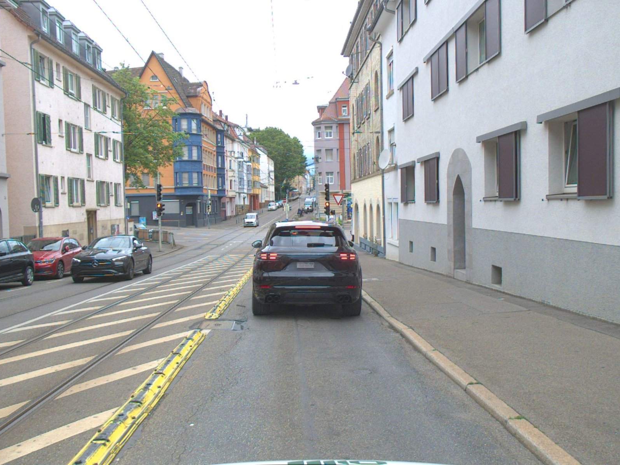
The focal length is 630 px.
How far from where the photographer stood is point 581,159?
925cm

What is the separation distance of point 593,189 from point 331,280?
416 cm

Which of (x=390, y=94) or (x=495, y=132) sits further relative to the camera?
(x=390, y=94)

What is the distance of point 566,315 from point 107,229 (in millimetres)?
35840

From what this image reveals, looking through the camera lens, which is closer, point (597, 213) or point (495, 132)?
point (597, 213)

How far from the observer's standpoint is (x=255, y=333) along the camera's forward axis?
970 cm

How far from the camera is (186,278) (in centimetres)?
2183

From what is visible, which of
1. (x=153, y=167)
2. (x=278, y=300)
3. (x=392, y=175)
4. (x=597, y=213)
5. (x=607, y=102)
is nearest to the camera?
(x=607, y=102)

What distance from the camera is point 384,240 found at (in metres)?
29.2

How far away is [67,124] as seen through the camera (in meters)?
34.4

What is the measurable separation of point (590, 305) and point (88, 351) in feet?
23.5

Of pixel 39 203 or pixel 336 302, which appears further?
pixel 39 203

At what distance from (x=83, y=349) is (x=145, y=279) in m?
13.7

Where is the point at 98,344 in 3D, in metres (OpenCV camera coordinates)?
(-3.01, 1.52, 8.89)

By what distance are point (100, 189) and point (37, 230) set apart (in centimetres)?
1038

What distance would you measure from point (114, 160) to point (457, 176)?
32437mm

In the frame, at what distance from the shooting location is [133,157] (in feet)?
158

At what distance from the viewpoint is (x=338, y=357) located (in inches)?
304

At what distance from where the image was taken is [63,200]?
33.4 m

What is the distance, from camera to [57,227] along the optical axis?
32.5 meters

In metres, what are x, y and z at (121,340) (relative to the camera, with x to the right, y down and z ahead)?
(-2.76, 1.51, 9.18)

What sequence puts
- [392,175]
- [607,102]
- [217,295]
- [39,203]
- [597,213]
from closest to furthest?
[607,102] → [597,213] → [217,295] → [392,175] → [39,203]

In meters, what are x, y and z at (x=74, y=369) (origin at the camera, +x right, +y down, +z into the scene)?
(-2.70, 1.51, 7.19)
